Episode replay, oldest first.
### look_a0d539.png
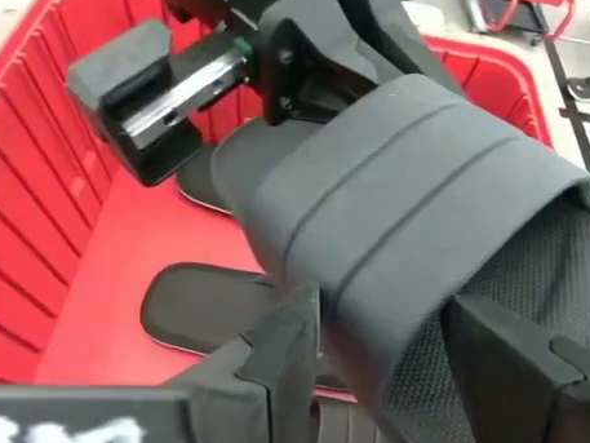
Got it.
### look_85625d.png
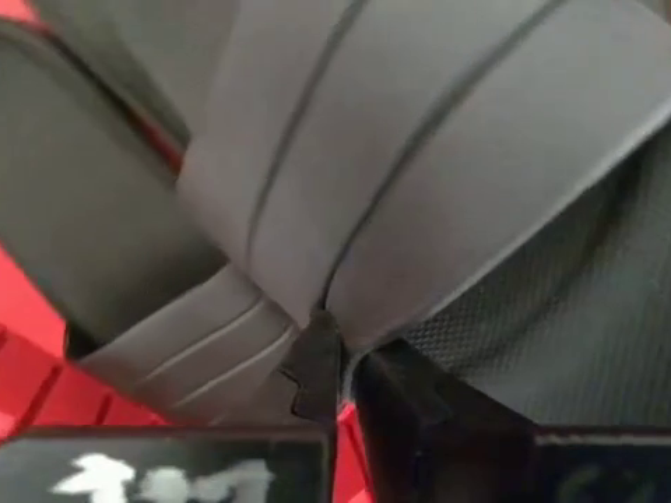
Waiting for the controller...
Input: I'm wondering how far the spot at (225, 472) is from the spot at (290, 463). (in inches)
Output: The distance is about 0.2 inches.
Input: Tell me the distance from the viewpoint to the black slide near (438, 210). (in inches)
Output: 3.7 inches or so.
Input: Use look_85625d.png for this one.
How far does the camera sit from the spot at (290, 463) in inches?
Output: Maybe 1.4 inches.
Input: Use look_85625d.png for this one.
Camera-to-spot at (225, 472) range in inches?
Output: Somewhere near 1.4 inches.
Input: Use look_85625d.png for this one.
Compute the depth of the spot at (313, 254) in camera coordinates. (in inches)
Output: The camera is 4.7 inches from the spot at (313, 254).
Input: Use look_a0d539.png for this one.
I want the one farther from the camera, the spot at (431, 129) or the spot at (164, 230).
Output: The spot at (164, 230), it's more distant.
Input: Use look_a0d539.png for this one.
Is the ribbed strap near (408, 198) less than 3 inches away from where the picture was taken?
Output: Nope
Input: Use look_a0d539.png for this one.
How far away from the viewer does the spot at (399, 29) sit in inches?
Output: The camera is 6.4 inches from the spot at (399, 29).
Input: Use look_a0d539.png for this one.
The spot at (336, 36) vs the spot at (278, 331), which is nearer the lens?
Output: The spot at (278, 331) is in front.
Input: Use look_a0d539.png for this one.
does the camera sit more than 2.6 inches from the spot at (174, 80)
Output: Yep
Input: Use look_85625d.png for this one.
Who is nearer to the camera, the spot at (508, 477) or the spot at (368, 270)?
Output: The spot at (508, 477).
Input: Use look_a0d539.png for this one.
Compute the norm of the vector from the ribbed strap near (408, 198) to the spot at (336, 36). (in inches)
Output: Close to 3.0 inches.
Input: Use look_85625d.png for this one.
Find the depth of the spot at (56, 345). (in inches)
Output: Close to 9.2 inches.
